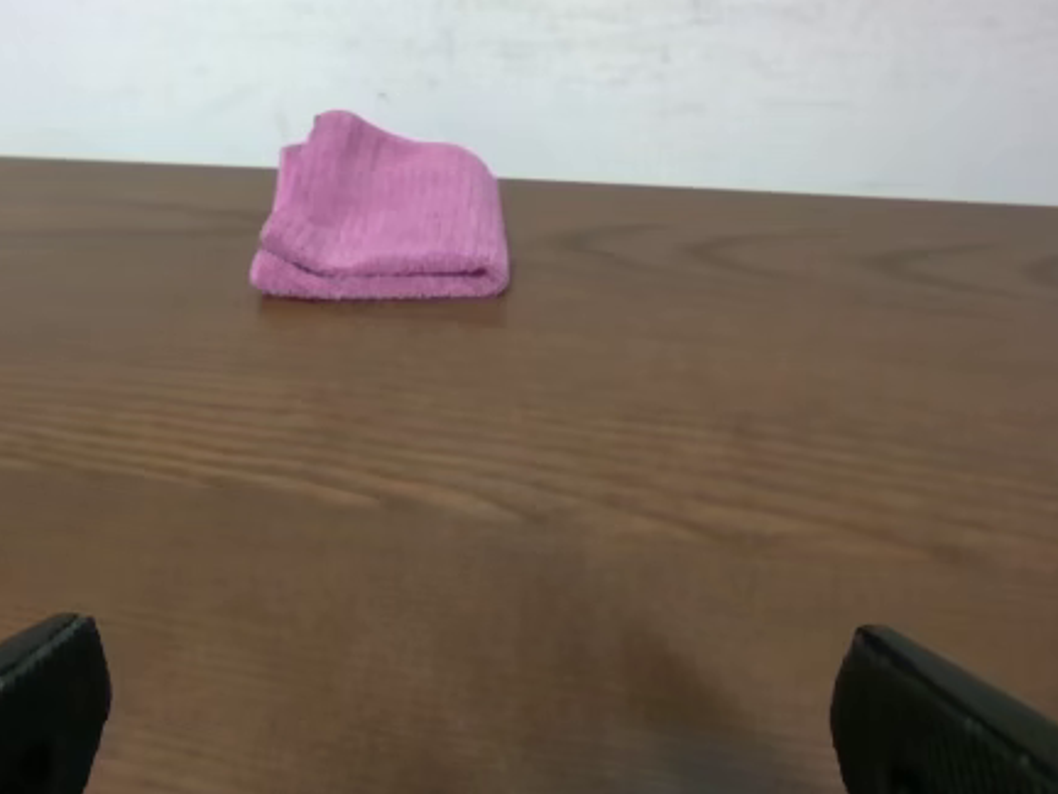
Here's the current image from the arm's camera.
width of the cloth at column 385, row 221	135 mm
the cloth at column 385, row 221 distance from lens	486 mm
